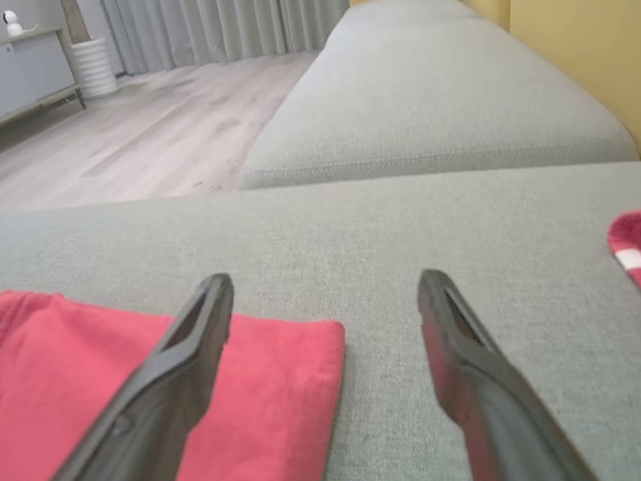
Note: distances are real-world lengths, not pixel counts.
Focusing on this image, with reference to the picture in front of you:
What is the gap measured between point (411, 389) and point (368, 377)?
0.074ft

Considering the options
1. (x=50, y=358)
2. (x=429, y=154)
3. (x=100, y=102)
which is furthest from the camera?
(x=100, y=102)

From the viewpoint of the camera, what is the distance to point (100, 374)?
0.219 meters

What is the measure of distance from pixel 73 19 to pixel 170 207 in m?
3.334

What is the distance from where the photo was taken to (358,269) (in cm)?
31.2

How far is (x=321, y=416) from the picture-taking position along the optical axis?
0.203 m

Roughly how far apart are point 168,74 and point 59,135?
140.8cm

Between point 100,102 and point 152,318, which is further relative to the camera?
point 100,102

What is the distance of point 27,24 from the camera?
9.236ft

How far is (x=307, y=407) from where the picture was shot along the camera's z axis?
0.661ft

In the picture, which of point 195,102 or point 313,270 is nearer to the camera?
point 313,270

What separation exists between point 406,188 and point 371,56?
27.56 inches

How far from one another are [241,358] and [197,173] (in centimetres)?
148.7

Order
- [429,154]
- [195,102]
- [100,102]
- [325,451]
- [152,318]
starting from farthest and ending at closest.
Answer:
[100,102] > [195,102] > [429,154] > [152,318] > [325,451]

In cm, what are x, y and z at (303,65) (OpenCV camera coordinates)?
(-11.1, -114.3, 303.2)

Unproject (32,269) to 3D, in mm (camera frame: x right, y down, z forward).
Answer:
(-248, 25, 392)

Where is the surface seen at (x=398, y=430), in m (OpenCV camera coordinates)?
(0.036, 0.088, 0.210)

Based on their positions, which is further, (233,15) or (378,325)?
(233,15)

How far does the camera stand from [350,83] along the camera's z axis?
2.770 feet

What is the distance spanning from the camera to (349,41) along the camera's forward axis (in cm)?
133.8

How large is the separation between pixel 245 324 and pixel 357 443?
88 mm

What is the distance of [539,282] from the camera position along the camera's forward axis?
11.00 inches

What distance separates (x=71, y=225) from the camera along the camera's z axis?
0.475 meters
